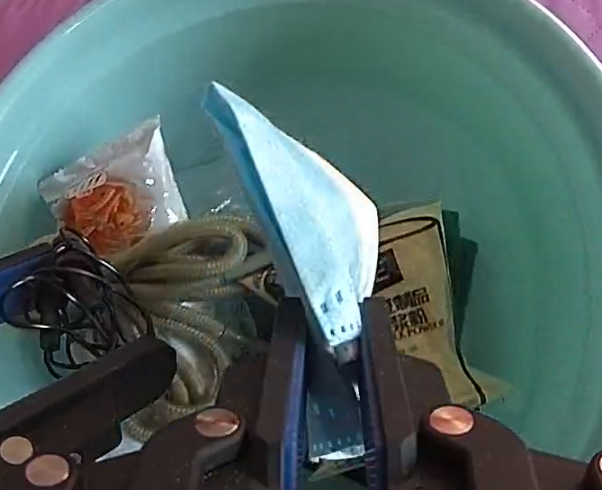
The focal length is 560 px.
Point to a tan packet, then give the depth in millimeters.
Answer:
(418, 294), 181 millimeters

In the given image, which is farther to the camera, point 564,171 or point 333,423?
point 564,171

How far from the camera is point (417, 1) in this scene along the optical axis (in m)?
0.187

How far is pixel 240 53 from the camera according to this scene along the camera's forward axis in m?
0.233

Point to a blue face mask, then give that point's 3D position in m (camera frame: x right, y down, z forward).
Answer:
(314, 203), at (0.003, -0.009, 0.121)

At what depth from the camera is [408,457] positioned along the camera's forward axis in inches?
3.10

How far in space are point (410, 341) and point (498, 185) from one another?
73mm

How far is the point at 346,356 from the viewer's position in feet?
0.366

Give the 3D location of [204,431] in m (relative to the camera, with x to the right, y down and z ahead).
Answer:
(-0.015, 0.029, 0.082)

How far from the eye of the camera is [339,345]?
111 mm

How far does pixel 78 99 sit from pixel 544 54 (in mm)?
191

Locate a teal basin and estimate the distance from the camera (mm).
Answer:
(521, 105), 173 mm

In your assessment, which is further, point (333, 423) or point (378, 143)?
point (378, 143)

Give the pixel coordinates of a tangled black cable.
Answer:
(70, 313)

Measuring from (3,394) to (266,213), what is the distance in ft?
0.512

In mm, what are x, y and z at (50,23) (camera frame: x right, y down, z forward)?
(-186, -155, 352)

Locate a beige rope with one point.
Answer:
(187,267)

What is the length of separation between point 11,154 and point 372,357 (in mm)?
190

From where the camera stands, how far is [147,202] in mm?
202

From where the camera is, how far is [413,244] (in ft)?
0.603

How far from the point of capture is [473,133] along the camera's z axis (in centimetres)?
20.6

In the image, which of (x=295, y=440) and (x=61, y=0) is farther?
(x=61, y=0)
